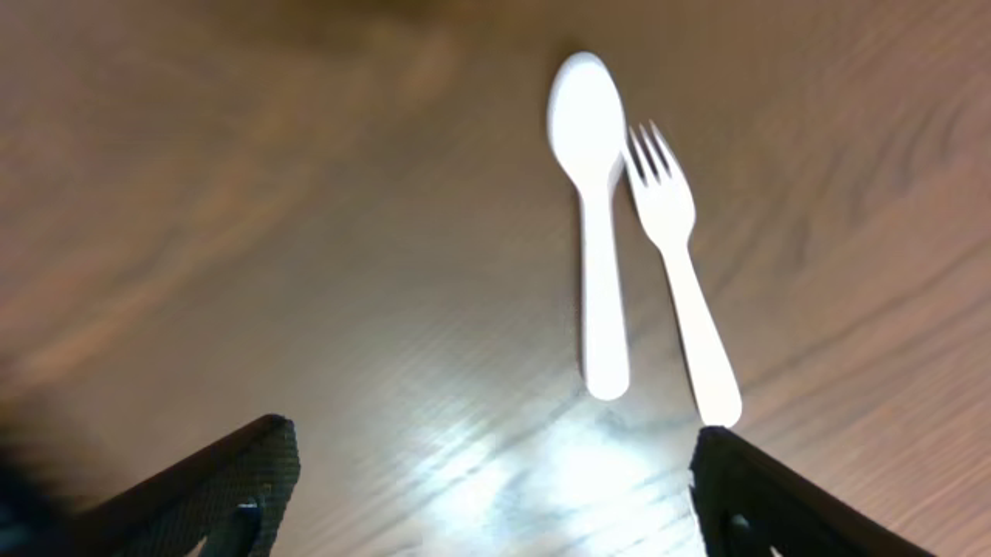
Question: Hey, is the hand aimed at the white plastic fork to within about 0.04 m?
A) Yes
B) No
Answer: B) No

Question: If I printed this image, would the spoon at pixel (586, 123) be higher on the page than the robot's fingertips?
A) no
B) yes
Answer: B) yes

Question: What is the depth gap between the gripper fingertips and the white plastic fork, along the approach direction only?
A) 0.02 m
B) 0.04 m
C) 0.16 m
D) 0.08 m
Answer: C) 0.16 m

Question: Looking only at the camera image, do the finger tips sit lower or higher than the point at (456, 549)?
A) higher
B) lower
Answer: A) higher

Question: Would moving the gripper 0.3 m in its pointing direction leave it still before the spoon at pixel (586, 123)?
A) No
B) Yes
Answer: A) No

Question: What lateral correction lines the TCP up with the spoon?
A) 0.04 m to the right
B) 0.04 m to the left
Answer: A) 0.04 m to the right

